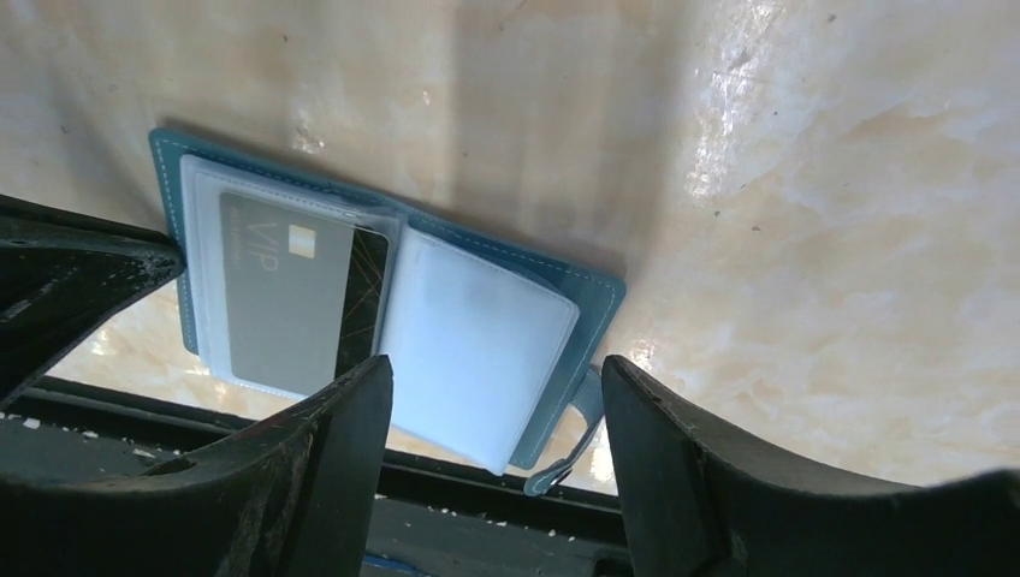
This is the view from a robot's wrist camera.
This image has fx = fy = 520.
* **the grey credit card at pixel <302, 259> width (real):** 5.7 cm
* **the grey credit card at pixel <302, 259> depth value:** 17.2 cm
